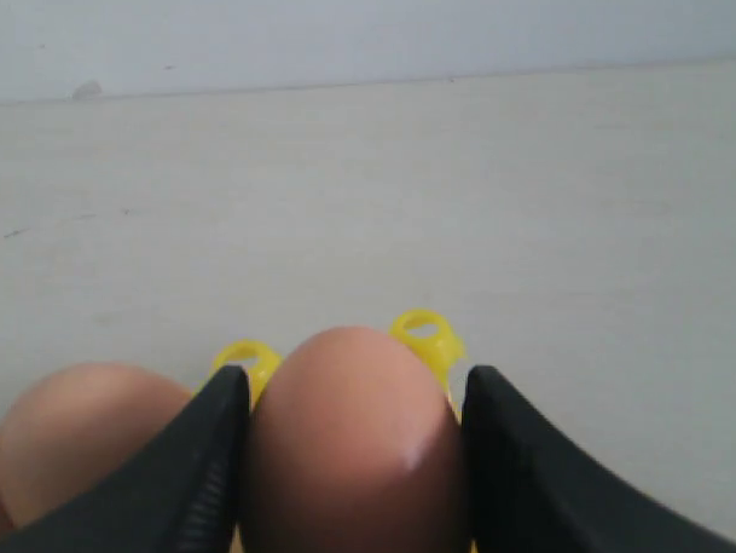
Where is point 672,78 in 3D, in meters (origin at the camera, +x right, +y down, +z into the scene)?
(0.157, -0.102, 0.307)

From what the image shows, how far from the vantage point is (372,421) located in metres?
0.096

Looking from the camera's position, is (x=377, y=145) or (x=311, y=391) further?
(x=377, y=145)

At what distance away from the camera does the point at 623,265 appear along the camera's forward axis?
0.226 metres

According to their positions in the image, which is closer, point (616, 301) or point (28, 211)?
point (616, 301)

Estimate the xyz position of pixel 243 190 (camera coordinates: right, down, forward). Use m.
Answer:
(-0.060, -0.042, 0.287)

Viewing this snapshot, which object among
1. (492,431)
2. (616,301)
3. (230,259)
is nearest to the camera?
(492,431)

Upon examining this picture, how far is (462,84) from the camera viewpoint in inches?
12.96

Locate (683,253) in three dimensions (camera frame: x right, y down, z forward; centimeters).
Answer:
(11.8, -0.9, 22.6)

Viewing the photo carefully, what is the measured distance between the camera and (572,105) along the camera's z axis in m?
0.302

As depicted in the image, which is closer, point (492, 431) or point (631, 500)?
point (631, 500)

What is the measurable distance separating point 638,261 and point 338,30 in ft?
0.658

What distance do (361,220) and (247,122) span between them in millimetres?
111

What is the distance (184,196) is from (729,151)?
249 millimetres

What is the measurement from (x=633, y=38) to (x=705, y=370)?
0.205 metres

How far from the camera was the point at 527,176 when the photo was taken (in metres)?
0.268

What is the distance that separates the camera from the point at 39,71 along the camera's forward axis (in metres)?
0.355

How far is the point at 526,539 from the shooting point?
87mm

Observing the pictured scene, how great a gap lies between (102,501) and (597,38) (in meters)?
0.330

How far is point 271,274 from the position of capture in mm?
245

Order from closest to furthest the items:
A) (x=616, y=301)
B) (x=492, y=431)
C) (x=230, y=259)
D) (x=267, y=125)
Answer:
(x=492, y=431)
(x=616, y=301)
(x=230, y=259)
(x=267, y=125)

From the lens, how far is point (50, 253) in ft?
0.886

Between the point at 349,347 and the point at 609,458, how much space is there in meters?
0.108
